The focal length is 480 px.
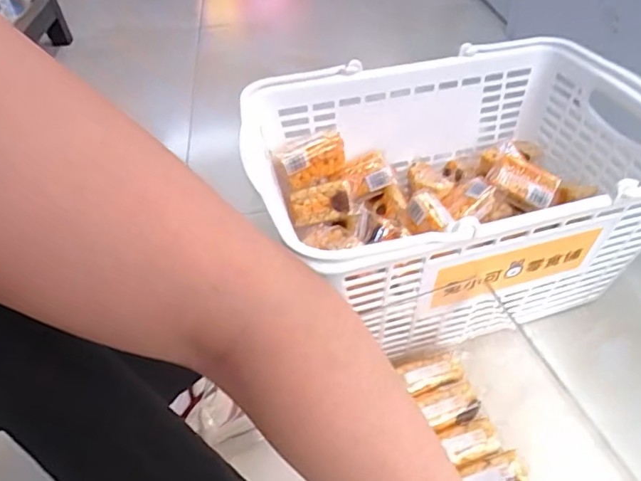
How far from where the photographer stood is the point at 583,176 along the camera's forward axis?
58.6cm

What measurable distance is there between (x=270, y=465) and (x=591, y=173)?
1.635ft

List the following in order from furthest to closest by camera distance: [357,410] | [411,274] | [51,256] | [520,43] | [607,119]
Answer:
[520,43], [607,119], [411,274], [357,410], [51,256]

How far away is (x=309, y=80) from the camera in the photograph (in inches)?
22.18

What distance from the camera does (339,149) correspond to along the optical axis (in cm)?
59.2

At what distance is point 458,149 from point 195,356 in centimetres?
56.1

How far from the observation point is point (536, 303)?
53.0cm

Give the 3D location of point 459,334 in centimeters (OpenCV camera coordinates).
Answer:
(15.5, 10.5, 52.8)

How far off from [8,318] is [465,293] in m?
0.37

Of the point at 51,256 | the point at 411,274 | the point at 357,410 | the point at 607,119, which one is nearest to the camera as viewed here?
the point at 51,256

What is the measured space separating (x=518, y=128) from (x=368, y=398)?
0.56 metres

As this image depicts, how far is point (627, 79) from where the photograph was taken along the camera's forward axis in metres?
0.53

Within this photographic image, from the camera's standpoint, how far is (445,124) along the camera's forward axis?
2.094 feet

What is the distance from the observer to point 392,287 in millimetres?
424

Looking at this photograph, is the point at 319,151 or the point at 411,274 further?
the point at 319,151

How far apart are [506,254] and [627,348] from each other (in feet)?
0.87

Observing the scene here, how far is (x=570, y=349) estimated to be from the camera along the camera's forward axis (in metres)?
0.56

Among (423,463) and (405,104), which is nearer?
(423,463)

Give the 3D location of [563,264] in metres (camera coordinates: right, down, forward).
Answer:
(0.246, 0.024, 0.470)

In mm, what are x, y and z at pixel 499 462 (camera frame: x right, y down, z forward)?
(159, 197, 417)

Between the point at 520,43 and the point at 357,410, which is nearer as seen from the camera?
the point at 357,410

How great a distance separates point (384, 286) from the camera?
41.7 cm

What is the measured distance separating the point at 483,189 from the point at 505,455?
0.942 feet
